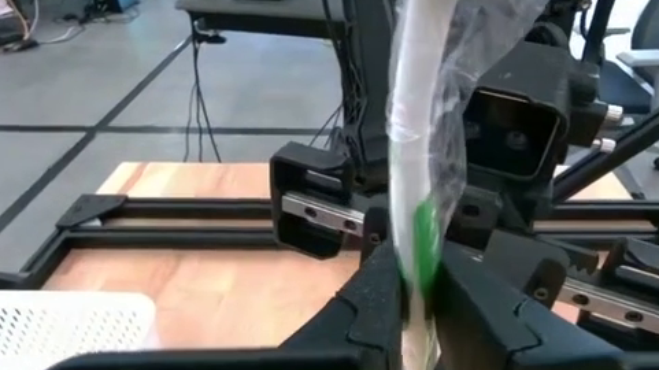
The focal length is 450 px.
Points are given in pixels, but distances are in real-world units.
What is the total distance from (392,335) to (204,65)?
340.8cm

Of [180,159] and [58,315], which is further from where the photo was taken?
[180,159]

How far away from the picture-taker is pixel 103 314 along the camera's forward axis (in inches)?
15.40

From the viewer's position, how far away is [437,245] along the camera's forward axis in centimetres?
9.3

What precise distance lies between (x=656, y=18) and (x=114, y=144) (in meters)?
2.594

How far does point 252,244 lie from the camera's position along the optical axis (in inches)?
20.92

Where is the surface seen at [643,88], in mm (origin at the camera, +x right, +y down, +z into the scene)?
(1315, -405, 1720)

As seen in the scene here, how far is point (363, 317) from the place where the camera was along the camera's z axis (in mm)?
68

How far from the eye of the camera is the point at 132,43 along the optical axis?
143.76 inches

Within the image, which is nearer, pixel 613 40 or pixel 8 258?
pixel 8 258

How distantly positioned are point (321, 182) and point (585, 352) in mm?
161

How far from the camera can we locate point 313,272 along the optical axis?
0.499 metres

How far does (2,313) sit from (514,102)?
0.441 metres

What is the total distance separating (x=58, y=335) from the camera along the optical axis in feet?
1.346

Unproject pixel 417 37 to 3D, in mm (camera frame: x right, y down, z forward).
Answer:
(15, -26, 76)

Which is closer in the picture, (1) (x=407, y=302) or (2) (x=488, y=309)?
(2) (x=488, y=309)

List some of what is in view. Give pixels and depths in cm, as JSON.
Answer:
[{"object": "green-and-white toothbrush", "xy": [414, 133], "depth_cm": 8.3}, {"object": "shaft", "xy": [414, 241], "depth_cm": 9.0}]

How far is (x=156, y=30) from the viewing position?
387.9 centimetres
